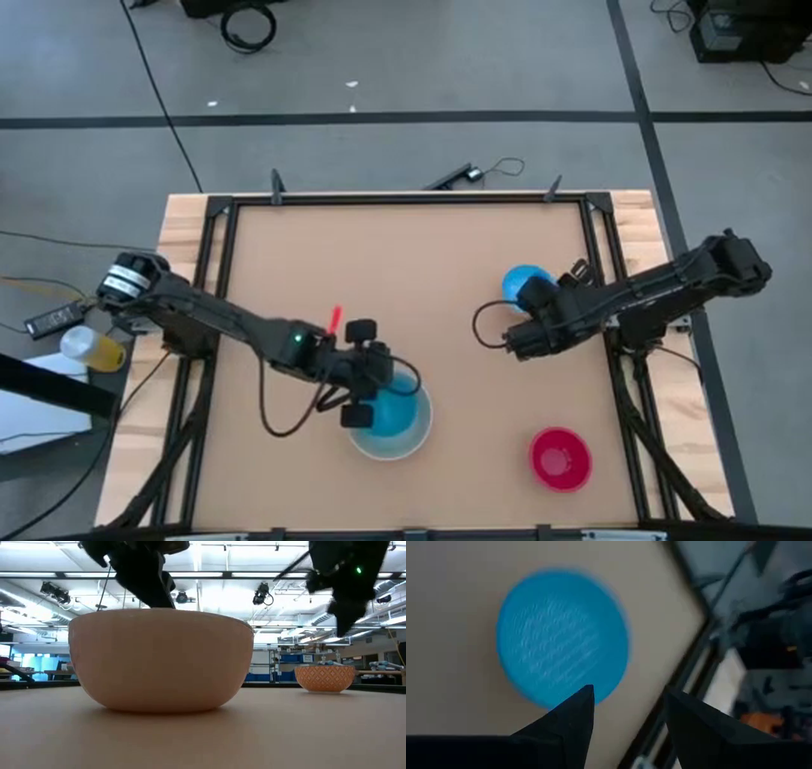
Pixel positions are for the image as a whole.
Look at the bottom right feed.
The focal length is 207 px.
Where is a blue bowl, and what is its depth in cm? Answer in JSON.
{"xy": [561, 636], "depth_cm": 17.2}
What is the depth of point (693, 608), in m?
0.372
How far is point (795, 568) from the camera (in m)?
3.189
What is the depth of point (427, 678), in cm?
16.0
